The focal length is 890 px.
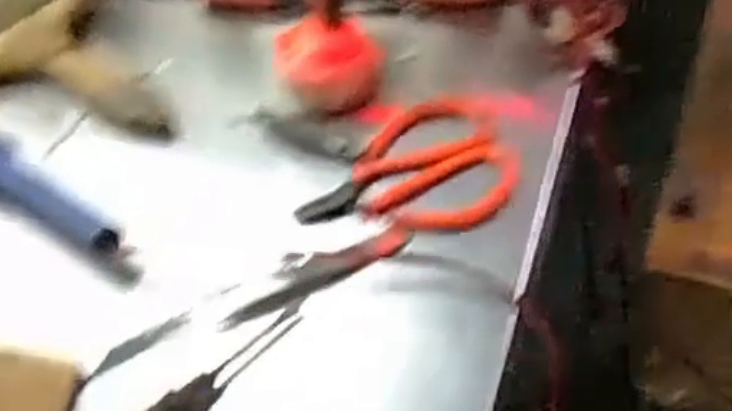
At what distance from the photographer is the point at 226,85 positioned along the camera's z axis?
2.002ft

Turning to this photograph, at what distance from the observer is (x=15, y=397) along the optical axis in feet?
1.39

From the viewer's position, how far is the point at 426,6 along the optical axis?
21.05 inches

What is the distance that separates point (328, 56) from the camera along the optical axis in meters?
0.46

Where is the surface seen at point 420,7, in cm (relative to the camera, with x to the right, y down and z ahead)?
(3.3, -12.0, 53.5)

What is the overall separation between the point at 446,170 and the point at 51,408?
20.5 cm

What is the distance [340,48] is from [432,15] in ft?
0.33

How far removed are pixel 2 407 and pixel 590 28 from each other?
13.18 inches

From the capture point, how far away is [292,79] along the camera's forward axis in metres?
0.48

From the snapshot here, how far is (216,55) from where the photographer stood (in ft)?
1.97

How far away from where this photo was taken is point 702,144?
550 mm

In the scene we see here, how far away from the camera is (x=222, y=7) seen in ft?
1.89

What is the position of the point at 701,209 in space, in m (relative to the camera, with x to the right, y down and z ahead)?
(0.207, 0.003, 0.533)

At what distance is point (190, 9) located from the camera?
0.58 meters

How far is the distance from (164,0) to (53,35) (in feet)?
0.23

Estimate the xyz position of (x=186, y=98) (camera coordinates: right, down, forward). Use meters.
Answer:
(-0.120, -0.074, 0.625)
